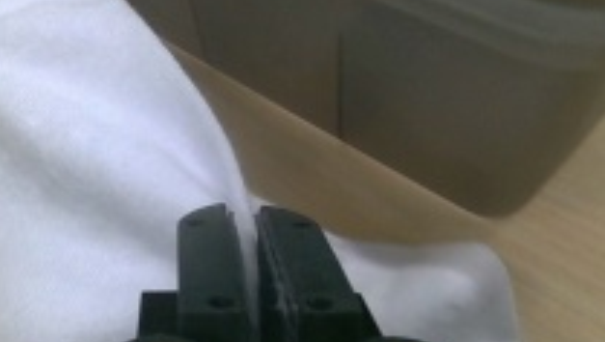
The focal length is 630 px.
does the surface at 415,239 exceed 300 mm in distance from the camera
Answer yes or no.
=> No.
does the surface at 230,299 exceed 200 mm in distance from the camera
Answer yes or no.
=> No.
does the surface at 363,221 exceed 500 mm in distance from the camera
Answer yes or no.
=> No.
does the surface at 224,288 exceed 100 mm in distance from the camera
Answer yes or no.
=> No.
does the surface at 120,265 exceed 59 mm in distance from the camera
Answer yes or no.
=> Yes.
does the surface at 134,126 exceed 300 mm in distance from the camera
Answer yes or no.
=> No.
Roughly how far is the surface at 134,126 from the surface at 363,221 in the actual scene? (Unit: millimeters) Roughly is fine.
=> 87 mm.
